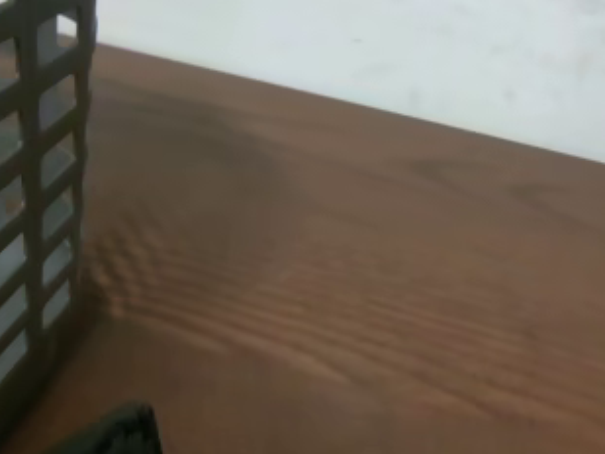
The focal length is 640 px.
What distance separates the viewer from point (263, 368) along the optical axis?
1.094 feet

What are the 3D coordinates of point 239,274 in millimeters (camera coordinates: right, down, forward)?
(-35, 28, 395)

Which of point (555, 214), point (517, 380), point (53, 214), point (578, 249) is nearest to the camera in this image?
point (53, 214)

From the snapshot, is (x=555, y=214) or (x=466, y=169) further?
(x=466, y=169)

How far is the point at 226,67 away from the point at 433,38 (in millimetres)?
212

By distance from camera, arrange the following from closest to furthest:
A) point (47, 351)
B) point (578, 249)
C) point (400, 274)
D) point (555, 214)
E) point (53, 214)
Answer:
point (53, 214) → point (47, 351) → point (400, 274) → point (578, 249) → point (555, 214)

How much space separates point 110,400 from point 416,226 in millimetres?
235

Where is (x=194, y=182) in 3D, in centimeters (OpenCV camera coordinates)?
(-7.4, -3.2, 47.6)

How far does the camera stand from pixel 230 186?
18.81 inches

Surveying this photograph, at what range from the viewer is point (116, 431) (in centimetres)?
9.0

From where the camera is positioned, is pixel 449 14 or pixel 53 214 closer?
pixel 53 214

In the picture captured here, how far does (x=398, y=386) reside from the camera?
330 mm

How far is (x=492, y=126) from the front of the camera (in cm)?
59.9

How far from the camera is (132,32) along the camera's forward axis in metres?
0.668

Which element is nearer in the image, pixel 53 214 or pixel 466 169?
pixel 53 214

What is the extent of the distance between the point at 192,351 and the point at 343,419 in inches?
3.39

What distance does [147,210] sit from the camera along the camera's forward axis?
1.450ft

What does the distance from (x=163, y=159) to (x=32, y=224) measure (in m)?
0.265

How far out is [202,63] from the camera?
66.2 cm

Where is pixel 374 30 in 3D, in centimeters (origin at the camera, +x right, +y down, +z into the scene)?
(6.9, -18.5, 59.0)

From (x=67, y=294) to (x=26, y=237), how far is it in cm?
6.0

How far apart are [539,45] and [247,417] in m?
0.423

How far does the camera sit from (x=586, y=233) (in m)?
0.469
